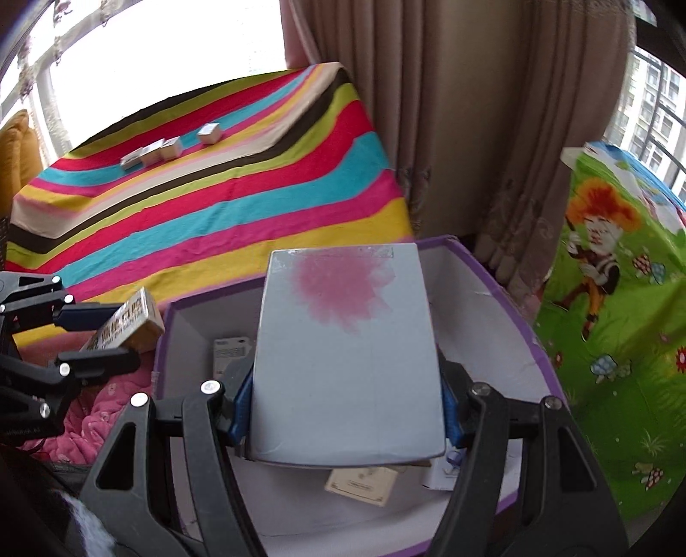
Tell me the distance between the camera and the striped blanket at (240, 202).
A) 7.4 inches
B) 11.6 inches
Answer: B
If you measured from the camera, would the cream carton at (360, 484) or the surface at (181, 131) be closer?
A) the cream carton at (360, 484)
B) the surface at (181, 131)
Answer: A
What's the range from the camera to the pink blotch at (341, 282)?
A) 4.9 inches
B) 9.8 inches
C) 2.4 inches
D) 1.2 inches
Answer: A
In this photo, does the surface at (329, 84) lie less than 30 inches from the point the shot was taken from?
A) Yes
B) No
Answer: A
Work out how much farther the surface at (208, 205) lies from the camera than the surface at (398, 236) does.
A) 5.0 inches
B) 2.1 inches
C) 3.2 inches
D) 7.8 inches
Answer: B
